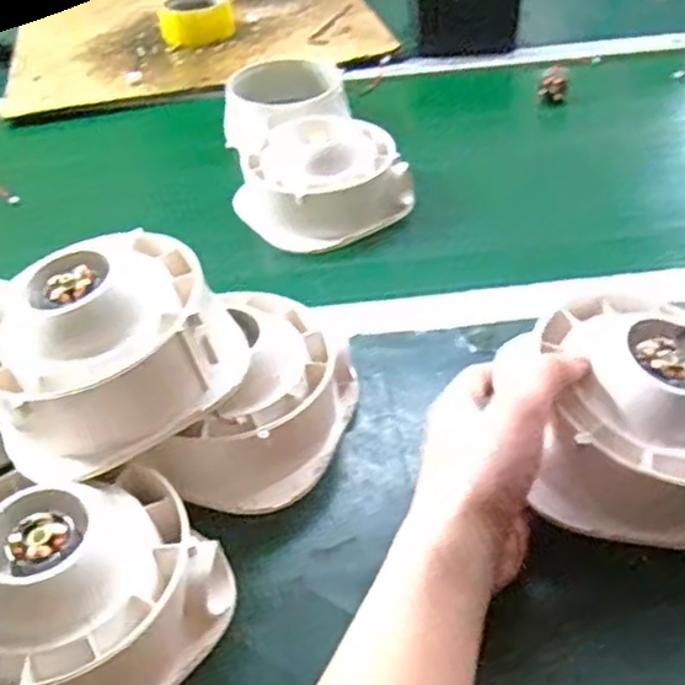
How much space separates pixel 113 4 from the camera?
107.7 centimetres

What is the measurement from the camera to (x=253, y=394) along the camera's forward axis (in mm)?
451

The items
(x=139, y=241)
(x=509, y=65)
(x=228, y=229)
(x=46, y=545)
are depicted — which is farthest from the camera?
(x=509, y=65)

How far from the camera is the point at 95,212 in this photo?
0.716 m

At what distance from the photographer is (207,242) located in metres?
0.708

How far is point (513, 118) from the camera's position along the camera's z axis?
0.840m

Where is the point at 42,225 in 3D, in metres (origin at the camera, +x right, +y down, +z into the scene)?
(-0.264, -0.103, 0.701)

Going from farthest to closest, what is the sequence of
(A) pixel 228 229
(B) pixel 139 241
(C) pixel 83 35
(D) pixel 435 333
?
1. (C) pixel 83 35
2. (A) pixel 228 229
3. (D) pixel 435 333
4. (B) pixel 139 241

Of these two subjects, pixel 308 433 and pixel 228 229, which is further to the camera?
pixel 228 229

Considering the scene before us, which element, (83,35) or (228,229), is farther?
(83,35)

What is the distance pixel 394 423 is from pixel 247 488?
3.87 inches

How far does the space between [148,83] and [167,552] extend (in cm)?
65.0

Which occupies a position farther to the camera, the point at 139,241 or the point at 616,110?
the point at 616,110

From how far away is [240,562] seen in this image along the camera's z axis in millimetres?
437

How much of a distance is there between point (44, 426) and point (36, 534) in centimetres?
6.2

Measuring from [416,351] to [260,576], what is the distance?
186mm

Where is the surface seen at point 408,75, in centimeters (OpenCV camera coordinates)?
(7.4, -29.8, 88.6)

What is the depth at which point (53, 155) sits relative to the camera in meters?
0.791

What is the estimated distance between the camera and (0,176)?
2.512 feet

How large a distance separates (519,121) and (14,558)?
2.185 feet

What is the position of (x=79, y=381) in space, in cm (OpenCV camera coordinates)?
(-13.0, 1.9, 39.5)

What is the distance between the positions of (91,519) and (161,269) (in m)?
0.138

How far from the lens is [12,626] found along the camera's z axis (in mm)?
356
